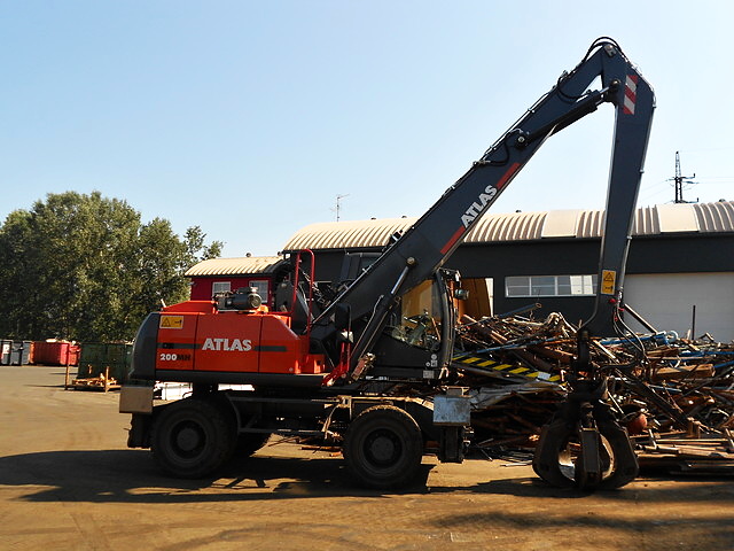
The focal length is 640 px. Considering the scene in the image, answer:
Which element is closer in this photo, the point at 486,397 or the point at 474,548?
the point at 474,548

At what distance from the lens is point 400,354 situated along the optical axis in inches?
369

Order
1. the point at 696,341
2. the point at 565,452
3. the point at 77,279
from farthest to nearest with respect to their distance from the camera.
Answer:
the point at 77,279, the point at 696,341, the point at 565,452

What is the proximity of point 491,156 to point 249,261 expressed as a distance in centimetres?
2817

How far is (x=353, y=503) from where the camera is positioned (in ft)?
25.2

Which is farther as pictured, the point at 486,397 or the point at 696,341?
the point at 696,341

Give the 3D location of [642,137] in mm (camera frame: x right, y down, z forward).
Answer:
(3900, -1954, 9000)

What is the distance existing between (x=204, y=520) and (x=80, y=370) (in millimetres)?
21252

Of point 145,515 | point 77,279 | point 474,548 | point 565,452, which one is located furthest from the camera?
point 77,279

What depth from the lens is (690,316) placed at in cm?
2331

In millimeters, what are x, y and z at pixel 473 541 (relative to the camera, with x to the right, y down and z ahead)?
(1016, 2544, 6098)

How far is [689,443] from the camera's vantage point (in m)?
10.1

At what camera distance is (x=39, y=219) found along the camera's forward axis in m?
62.8

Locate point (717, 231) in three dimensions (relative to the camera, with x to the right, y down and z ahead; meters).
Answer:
(12.83, -1.62, 23.31)

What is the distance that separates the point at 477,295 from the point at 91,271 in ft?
118

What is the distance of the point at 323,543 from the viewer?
6.04 metres

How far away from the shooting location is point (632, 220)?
28.8 ft

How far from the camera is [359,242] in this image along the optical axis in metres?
28.8

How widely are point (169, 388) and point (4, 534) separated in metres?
3.50

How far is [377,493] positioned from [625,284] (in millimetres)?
19029

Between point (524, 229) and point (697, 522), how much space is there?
67.1ft

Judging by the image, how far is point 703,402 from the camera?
11594 millimetres

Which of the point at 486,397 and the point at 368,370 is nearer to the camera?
the point at 368,370
